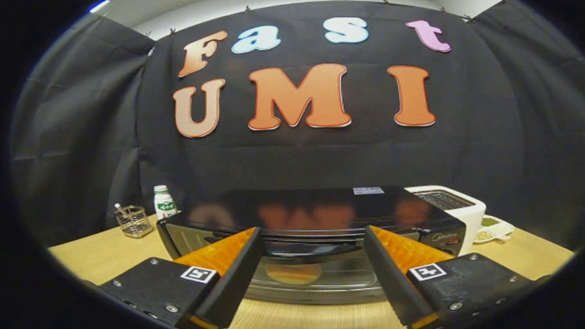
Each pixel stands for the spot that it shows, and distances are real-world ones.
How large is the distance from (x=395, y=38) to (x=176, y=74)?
111.5 centimetres

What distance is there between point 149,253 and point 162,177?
2.248 ft

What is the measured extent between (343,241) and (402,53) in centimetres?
89.0

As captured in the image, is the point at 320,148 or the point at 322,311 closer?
the point at 322,311

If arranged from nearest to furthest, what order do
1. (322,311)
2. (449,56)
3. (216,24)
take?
(322,311) → (449,56) → (216,24)

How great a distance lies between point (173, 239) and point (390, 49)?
982 millimetres

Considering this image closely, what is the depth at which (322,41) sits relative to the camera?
74.2 centimetres

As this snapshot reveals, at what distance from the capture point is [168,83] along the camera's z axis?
3.072 ft

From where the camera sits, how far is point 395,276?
0.257 feet

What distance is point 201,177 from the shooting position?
0.948m

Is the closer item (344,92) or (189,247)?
(189,247)

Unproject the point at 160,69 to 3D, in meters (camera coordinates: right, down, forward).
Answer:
(-0.803, -0.627, 0.933)

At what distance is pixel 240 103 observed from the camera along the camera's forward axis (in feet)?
2.789

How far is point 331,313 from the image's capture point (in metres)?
0.214

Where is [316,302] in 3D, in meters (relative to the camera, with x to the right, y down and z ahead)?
(0.028, 0.226, 0.234)

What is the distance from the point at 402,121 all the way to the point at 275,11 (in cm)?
86.7

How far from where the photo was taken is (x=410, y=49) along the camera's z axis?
2.180 ft

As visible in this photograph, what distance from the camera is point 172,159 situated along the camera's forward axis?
0.979 meters

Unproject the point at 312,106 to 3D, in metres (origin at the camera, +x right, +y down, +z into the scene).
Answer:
(0.074, -0.258, 0.781)

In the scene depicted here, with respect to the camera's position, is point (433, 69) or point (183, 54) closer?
point (433, 69)

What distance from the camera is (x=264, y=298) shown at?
246 millimetres

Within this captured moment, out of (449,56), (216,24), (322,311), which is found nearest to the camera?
(322,311)

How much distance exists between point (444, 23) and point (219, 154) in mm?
1361
